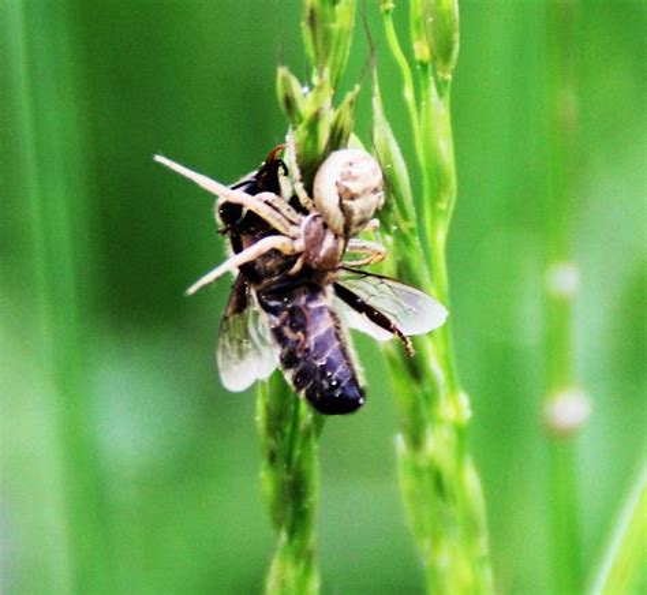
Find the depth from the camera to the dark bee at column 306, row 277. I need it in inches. 3.2
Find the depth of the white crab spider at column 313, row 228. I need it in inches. 3.0
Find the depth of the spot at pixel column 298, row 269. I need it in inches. 3.1
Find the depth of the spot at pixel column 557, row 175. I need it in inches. 3.7
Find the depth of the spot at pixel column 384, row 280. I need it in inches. 3.1
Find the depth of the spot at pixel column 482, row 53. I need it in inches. 4.2
